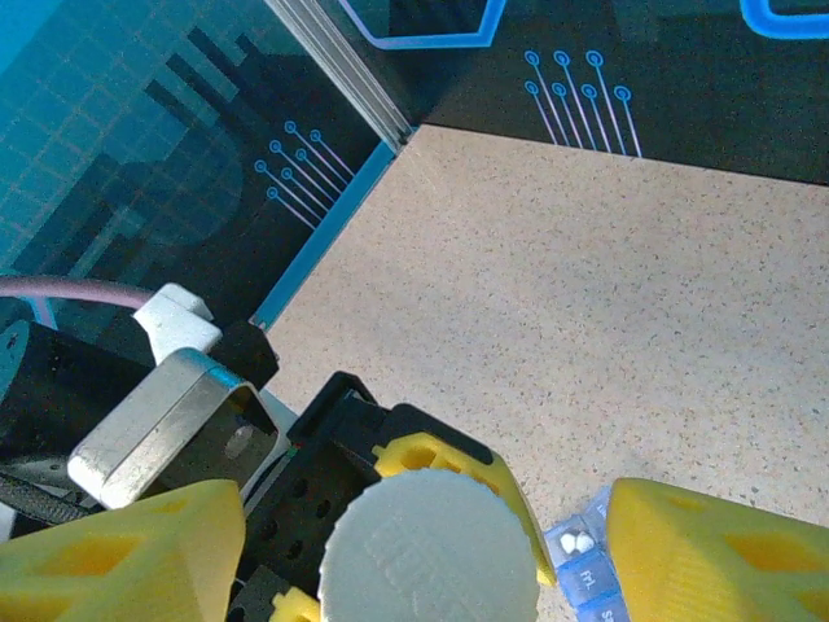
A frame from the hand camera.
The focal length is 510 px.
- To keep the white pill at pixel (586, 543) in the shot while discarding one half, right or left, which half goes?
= left
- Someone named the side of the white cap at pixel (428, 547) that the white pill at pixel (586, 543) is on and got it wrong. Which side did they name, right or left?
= left
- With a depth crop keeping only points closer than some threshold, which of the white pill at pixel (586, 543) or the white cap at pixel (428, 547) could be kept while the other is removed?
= the white cap
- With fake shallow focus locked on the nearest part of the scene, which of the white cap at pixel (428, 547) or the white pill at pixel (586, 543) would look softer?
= the white pill
